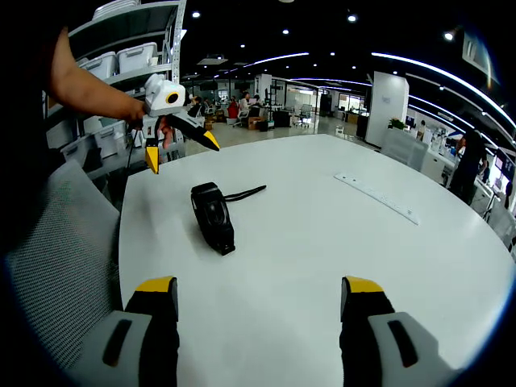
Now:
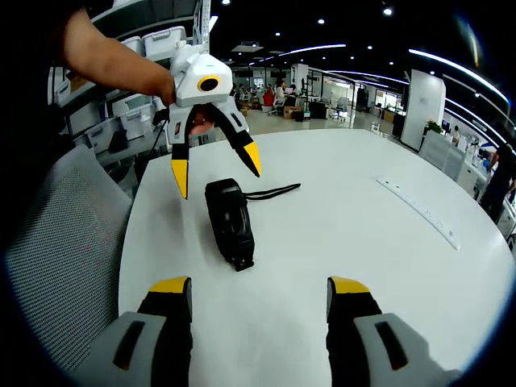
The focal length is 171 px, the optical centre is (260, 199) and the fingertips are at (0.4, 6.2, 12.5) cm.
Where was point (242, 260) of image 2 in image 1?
[226, 245]
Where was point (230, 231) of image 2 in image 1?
[214, 222]
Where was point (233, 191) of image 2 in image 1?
[213, 191]
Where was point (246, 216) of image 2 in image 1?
[225, 209]
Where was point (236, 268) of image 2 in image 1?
[221, 252]
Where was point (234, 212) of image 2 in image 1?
[216, 206]
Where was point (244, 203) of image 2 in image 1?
[223, 199]
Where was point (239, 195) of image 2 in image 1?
[218, 193]
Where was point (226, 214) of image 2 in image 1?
[211, 205]
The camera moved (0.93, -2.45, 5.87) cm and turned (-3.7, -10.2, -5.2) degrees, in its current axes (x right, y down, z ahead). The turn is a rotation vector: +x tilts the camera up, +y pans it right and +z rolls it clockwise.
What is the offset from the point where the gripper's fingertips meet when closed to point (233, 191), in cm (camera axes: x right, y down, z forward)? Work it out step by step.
Match in image 1: (213, 191)
Lens distortion: too large to triangulate
Depth by eye: about 18.8 cm
Right of the camera = (x - centre x) * depth / focal length = (233 - 260) * 18.8 / 171 = -3.0 cm
Down from the camera = (y - centre y) * depth / focal length = (191 - 199) * 18.8 / 171 = -0.9 cm
Offset = (right, down, depth) - fingertips = (-3.0, -0.9, 18.8) - (0.4, 6.2, 12.5) = (-3.4, -7.1, 6.3) cm
Between the fingers? no
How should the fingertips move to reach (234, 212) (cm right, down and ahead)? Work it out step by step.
Match in image 1: (216, 206)
Lens distortion: small
Corrected for the turn = (216, 206) rotated by (3.7, 10.2, 5.2) degrees = (247, 192)
Parallax in y = 192 - 212 = -20 px
Pixels from centre = 192 - 199 = -7 px
Depth = (focal length * move down - pixels from centre * move ahead) / parallax = (171 * (-2.45) - (-7) * 5.87) / (-20) = (-418.95 - (-41.09)) / (-20) = -377.86 / (-20) = 18.9 cm
Right of the camera = (x - centre x) * depth / focal length = (234 - 260) * 18.9 / 171 = -2.9 cm
Down from the camera = (y - centre y) * depth / focal length = (212 - 199) * 18.9 / 171 = 1.4 cm
Offset = (right, down, depth) - fingertips = (-2.9, 1.4, 18.9) - (0.4, 6.2, 12.5) = (-3.3, -4.8, 6.4) cm
Between the fingers? no
